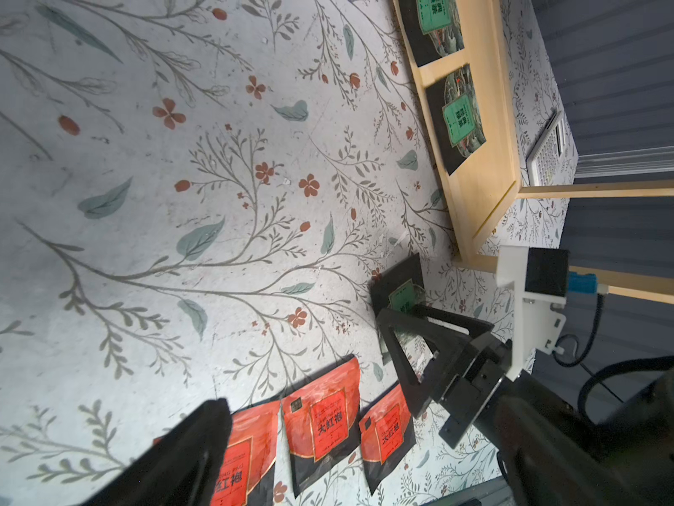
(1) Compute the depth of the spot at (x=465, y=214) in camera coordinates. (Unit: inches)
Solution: From the lens, the spot at (x=465, y=214) is about 12in away.
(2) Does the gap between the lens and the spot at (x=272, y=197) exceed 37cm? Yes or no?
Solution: No
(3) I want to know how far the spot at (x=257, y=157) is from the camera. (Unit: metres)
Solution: The spot at (x=257, y=157) sits 0.19m from the camera.
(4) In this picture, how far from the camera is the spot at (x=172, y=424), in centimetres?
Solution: The spot at (x=172, y=424) has a depth from the camera of 18cm.
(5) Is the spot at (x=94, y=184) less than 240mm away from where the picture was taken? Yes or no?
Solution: Yes
